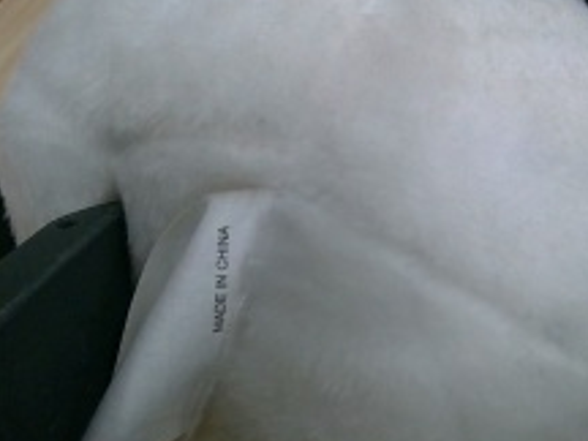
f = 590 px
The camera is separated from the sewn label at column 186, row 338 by 3 inches.
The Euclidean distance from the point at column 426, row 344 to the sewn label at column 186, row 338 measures 1 inch.
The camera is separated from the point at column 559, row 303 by 3 inches.
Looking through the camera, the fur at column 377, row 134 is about 3 inches away.
